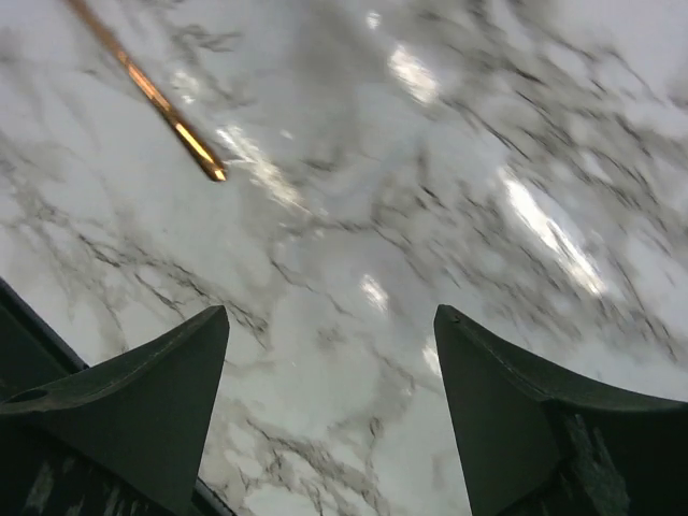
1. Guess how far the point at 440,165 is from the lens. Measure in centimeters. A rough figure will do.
It's about 21 cm away.
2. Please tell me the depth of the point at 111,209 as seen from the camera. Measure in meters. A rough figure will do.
Estimated at 0.25 m.
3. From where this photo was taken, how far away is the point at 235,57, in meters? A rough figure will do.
0.22 m or so.
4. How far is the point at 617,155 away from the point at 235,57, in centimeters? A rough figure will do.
approx 20 cm
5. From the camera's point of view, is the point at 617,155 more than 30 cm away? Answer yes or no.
no
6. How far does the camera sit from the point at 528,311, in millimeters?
It's about 223 mm away.
